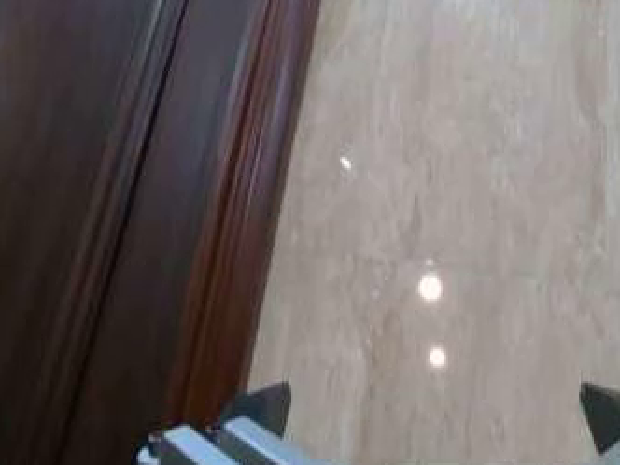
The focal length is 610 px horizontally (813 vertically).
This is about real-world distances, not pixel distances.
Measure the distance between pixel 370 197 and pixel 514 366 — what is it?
141 millimetres

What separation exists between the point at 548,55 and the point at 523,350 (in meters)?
0.186

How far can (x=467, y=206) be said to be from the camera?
0.441m

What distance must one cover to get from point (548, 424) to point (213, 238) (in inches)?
9.96

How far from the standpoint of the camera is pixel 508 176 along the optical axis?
0.442 m

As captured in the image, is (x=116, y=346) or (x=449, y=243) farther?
(x=116, y=346)

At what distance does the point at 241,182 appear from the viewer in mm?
467

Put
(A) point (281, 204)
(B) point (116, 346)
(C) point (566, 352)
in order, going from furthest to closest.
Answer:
(B) point (116, 346), (A) point (281, 204), (C) point (566, 352)

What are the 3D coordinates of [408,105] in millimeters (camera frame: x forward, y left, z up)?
(477, -79, 76)

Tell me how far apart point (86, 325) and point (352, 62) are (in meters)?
0.296

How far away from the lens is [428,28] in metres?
0.496

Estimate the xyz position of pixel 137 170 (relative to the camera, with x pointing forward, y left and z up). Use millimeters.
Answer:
(623, 164, 46)

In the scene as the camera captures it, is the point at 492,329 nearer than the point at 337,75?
Yes

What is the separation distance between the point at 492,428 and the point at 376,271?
11.5cm

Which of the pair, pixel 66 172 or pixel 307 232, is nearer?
pixel 307 232

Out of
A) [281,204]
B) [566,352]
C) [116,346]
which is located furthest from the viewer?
[116,346]

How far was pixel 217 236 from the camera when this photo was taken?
460mm

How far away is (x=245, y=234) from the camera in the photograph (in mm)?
451

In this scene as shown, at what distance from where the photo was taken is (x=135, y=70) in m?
0.659

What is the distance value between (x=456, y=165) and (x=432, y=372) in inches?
4.79

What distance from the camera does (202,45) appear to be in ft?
2.129

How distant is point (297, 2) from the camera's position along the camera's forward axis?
19.96 inches

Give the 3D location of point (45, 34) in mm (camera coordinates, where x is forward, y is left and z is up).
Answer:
(695, 278, 160)
